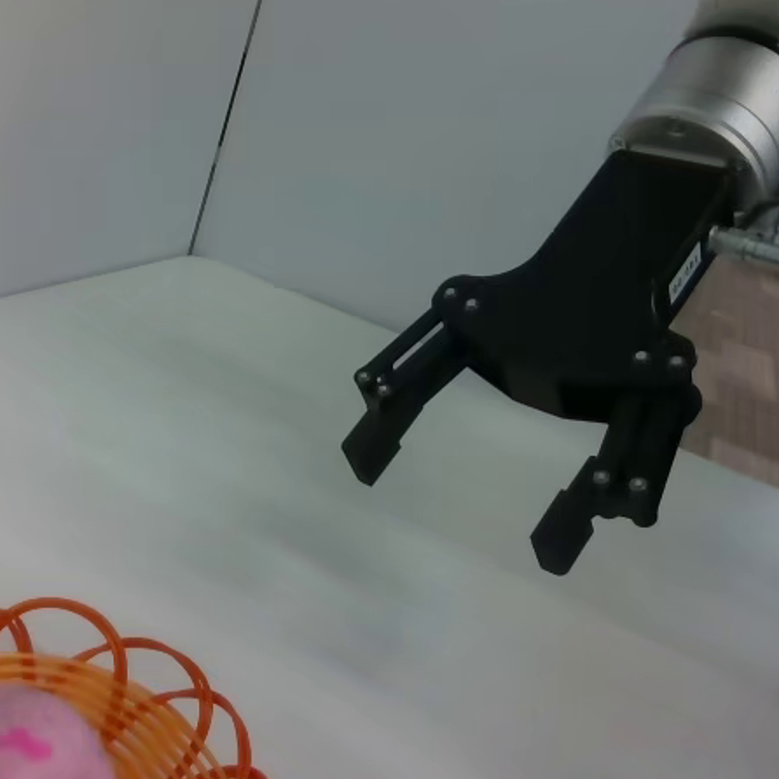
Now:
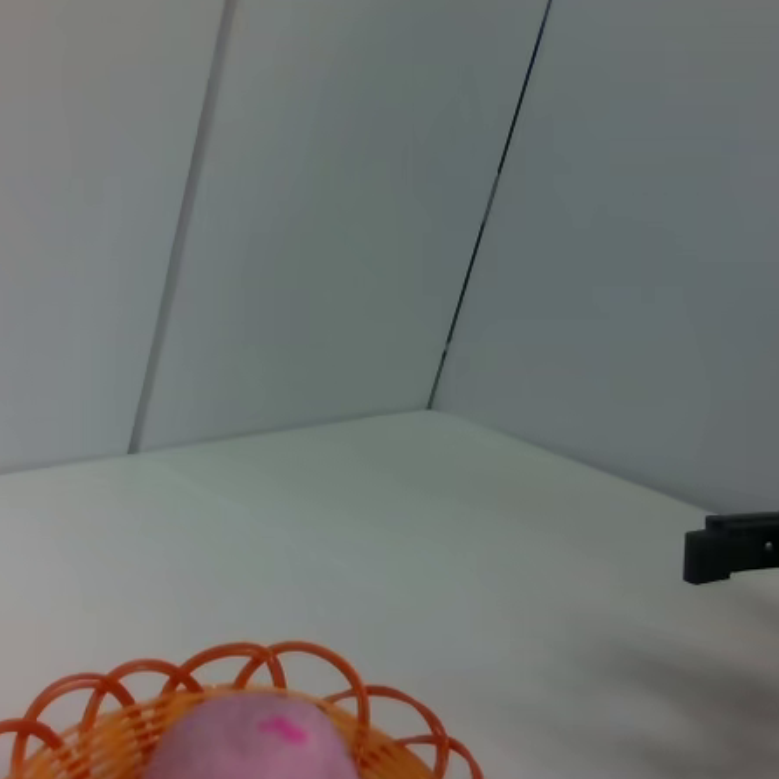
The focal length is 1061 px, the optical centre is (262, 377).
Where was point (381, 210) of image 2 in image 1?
[131, 40]
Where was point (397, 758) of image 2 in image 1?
[157, 715]
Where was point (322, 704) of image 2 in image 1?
[73, 665]
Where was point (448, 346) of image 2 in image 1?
[206, 187]
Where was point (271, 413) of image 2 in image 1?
[14, 273]
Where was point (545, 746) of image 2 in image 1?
[308, 652]
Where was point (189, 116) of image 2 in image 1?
out of view
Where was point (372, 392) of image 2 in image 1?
[127, 241]
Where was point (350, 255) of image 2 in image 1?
[97, 93]
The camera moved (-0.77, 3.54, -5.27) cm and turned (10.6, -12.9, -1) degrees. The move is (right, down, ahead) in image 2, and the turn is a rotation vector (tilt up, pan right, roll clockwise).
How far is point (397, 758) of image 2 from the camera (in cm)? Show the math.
Same point in image 1: (157, 715)
Lens distortion: small
Without the rotation = (157, 715) rotated by (-10.6, 12.9, 1) degrees = (391, 950)
Shift in y = 950 - 758 = 192 px
Pixels from centre = 950 - 377 = 573 px
Depth = (focal length × move down - pixels from centre × move ahead) / shift = (1061 × 3.54 - 573 × (-5.27)) / 192 = (3755.94 - (-3019.71)) / 192 = 6775.65 / 192 = 35.3 cm
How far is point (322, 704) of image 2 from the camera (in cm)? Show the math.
Same point in image 1: (73, 665)
Lens distortion: small
Without the rotation = (73, 665) rotated by (-10.6, 12.9, 1) degrees = (303, 882)
Shift in y = 882 - 704 = 178 px
Pixels from centre = 882 - 377 = 505 px
Depth = (focal length × move down - pixels from centre × move ahead) / shift = (1061 × 3.54 - 505 × (-5.27)) / 178 = (3755.94 - (-2661.35)) / 178 = 6417.29 / 178 = 36.1 cm
